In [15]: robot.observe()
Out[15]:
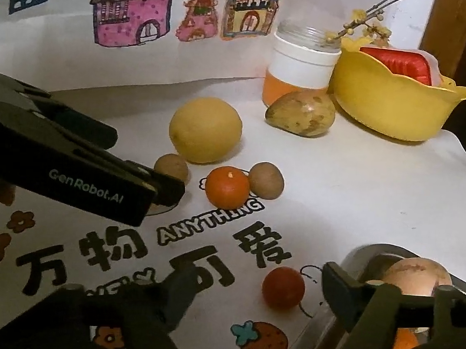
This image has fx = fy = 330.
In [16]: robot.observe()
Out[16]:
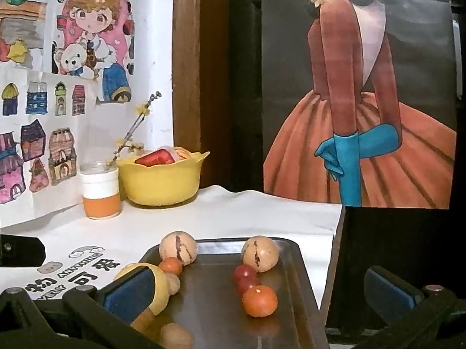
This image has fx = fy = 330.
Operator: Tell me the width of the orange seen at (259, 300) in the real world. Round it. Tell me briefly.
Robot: 3 centimetres, roughly.
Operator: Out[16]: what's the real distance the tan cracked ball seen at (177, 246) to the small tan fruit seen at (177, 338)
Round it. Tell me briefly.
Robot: 17 centimetres or so.
